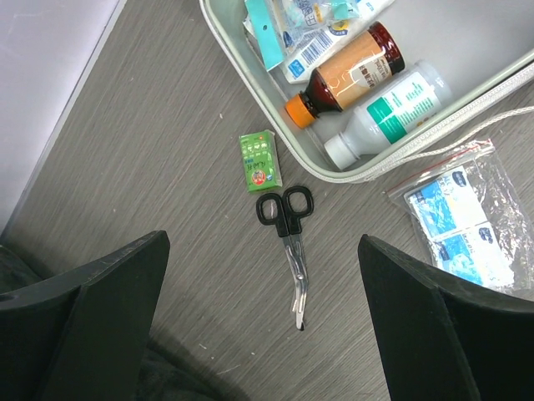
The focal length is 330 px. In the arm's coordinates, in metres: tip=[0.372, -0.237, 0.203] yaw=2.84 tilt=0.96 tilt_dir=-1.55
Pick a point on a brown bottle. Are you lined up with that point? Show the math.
Brown bottle: at (371, 58)
Spot straight below the gripper: (343, 221)
Error right in the image ≈ 0.033 m
Error up in the image ≈ 0.130 m
Image right, in the arm's axes = (cos(yaw), sin(yaw)) = (cos(2.84), sin(2.84)) = (-0.955, 0.297)
Image up, in the arm's axes = (-sin(yaw), cos(yaw)) = (-0.297, -0.955)
Move = error right × image right + error up × image up = 0.033 × (-0.955, 0.297) + 0.130 × (-0.297, -0.955) = (-0.070, -0.114) m
Target = tip + move = (0.372, -0.237) + (-0.070, -0.114) = (0.302, -0.351) m
Length of the move = √((-0.070)² + (-0.114)²) = 0.134 m
Lined up (within 0.02 m)? 0.134 ≥ 0.02, so no
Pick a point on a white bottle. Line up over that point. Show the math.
White bottle: at (415, 96)
Spot straight below the gripper: (343, 221)
Error right in the image ≈ 0.064 m
Error up in the image ≈ 0.096 m
Image right, in the arm's axes = (cos(yaw), sin(yaw)) = (cos(2.84), sin(2.84)) = (-0.955, 0.297)
Image up, in the arm's axes = (-sin(yaw), cos(yaw)) = (-0.297, -0.955)
Move = error right × image right + error up × image up = 0.064 × (-0.955, 0.297) + 0.096 × (-0.297, -0.955) = (-0.090, -0.073) m
Target = tip + move = (0.372, -0.237) + (-0.090, -0.073) = (0.282, -0.310) m
Length of the move = √((-0.090)² + (-0.073)²) = 0.116 m
Lined up already (within 0.02 m)? 0.116 ≥ 0.02, so no
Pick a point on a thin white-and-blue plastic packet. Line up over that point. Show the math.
Thin white-and-blue plastic packet: at (473, 225)
Spot straight below the gripper: (343, 221)
Error right in the image ≈ 0.108 m
Error up in the image ≈ -0.001 m
Image right, in the arm's axes = (cos(yaw), sin(yaw)) = (cos(2.84), sin(2.84)) = (-0.955, 0.297)
Image up, in the arm's axes = (-sin(yaw), cos(yaw)) = (-0.297, -0.955)
Move = error right × image right + error up × image up = 0.108 × (-0.955, 0.297) + (-0.001) × (-0.297, -0.955) = (-0.103, 0.033) m
Target = tip + move = (0.372, -0.237) + (-0.103, 0.033) = (0.269, -0.204) m
Length of the move = √((-0.103)² + 0.033²) = 0.108 m
Lined up already (within 0.02 m)? 0.108 ≥ 0.02, so no
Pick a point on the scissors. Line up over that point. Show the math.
Scissors: at (286, 220)
Spot straight below the gripper: (343, 221)
Error right in the image ≈ -0.057 m
Error up in the image ≈ -0.001 m
Image right, in the arm's axes = (cos(yaw), sin(yaw)) = (cos(2.84), sin(2.84)) = (-0.955, 0.297)
Image up, in the arm's axes = (-sin(yaw), cos(yaw)) = (-0.297, -0.955)
Move = error right × image right + error up × image up = -0.057 × (-0.955, 0.297) + (-0.001) × (-0.297, -0.955) = (0.055, -0.016) m
Target = tip + move = (0.372, -0.237) + (0.055, -0.016) = (0.427, -0.253) m
Length of the move = √(0.055² + (-0.016)²) = 0.057 m
Lined up already (within 0.02 m)? 0.057 ≥ 0.02, so no
